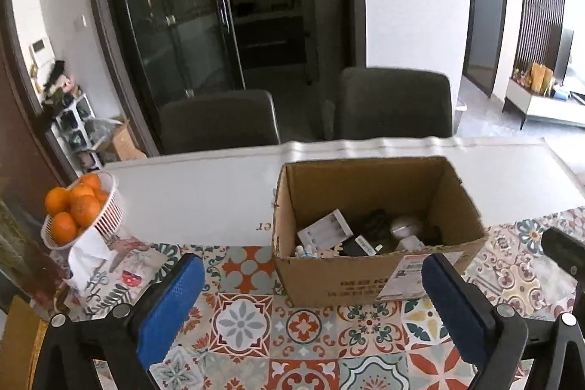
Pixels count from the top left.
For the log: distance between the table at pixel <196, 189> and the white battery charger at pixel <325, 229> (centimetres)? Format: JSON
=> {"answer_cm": 33.6}
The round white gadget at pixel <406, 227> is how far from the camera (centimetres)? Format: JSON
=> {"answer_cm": 40.0}
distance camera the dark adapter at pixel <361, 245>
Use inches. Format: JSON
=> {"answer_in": 15.1}
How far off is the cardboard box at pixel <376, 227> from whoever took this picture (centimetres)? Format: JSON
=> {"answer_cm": 40.6}
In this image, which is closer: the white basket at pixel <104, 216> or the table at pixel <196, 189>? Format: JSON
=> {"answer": "white basket"}
